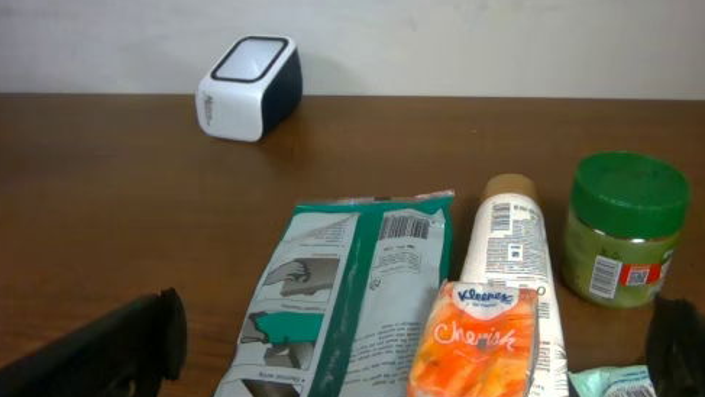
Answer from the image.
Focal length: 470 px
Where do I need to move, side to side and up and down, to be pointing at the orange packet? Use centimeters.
Right 3.7 cm, then down 10.6 cm.

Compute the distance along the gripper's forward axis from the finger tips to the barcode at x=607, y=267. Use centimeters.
16.3 cm.

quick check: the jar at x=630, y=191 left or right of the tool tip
Right.

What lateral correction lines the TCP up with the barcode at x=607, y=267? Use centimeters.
Right 12.6 cm.

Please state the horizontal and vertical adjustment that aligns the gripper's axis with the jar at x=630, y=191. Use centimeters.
Right 13.3 cm, then down 6.5 cm.

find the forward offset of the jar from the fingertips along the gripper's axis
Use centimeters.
17.0 cm.

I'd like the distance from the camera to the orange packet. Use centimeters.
22.5 cm.

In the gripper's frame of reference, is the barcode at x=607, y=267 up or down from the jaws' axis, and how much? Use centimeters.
Down 11.4 cm.

